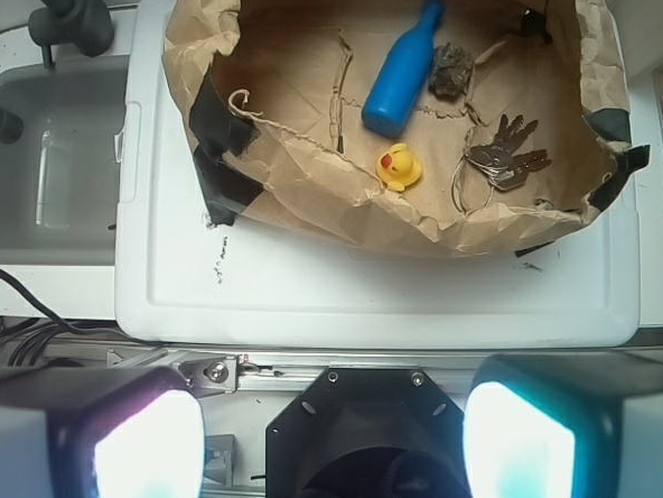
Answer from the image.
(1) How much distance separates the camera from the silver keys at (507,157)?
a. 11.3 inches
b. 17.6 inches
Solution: a
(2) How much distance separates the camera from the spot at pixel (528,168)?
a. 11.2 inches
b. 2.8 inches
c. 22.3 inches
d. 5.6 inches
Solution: a
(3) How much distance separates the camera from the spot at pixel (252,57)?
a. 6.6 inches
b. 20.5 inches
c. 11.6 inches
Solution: c
